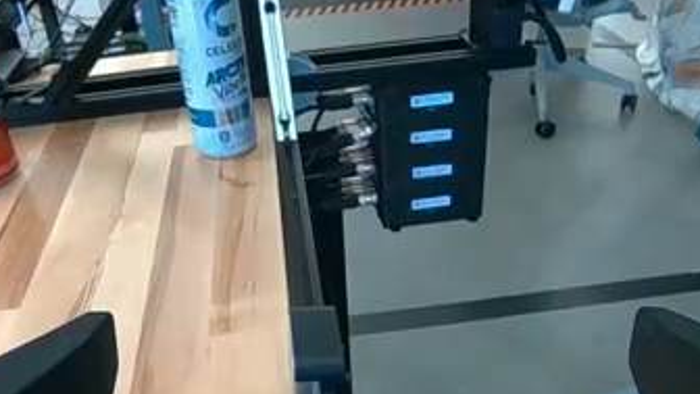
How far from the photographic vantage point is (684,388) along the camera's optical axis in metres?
0.09

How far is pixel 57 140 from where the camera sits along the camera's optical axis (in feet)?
2.20

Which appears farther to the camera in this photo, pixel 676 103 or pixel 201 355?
pixel 676 103

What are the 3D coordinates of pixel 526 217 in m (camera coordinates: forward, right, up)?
(2.055, 0.524, -0.065)

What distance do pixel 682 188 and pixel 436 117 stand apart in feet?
5.53

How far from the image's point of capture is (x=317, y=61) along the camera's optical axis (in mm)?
757

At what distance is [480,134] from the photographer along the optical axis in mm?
772

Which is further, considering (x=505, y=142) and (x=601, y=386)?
(x=505, y=142)

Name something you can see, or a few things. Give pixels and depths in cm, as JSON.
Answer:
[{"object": "pale can", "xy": [209, 57], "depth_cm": 56.0}]

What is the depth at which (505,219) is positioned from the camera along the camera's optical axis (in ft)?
6.72

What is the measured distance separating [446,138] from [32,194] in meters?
0.44

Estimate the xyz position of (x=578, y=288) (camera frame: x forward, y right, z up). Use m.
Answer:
(1.770, 0.588, -0.239)

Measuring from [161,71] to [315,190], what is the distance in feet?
0.72

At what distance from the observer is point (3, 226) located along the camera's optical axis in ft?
1.76

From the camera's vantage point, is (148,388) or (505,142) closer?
(148,388)

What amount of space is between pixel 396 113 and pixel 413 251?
1.21m

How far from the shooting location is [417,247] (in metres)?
1.95

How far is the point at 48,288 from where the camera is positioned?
0.47 metres
